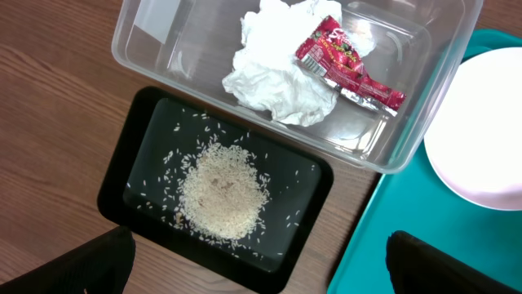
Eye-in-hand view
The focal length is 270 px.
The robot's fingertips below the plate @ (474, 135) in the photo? yes
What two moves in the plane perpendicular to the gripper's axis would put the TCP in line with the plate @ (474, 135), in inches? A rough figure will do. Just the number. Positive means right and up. (10, -2)
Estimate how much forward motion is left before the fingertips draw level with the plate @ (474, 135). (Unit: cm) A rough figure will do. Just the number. 23
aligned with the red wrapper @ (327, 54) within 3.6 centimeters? no
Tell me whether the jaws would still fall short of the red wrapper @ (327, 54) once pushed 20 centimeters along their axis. yes
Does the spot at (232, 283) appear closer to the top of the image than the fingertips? no
